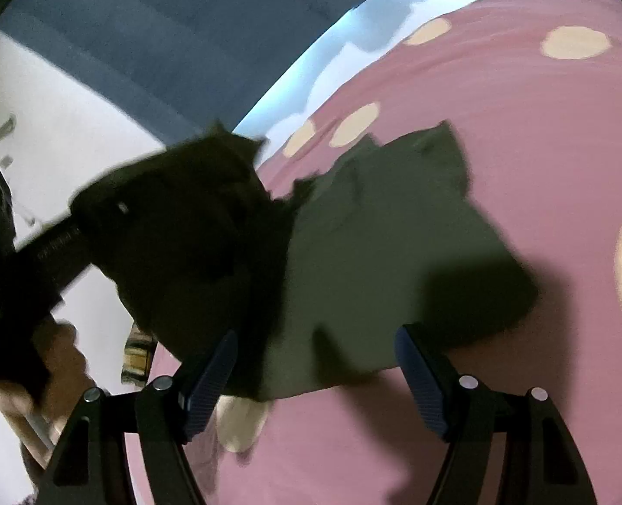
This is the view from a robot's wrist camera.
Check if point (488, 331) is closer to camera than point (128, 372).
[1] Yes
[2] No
1
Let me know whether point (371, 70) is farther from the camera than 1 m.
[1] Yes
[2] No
2
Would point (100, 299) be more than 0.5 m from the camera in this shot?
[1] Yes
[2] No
1
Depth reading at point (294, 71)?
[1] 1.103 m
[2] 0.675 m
2
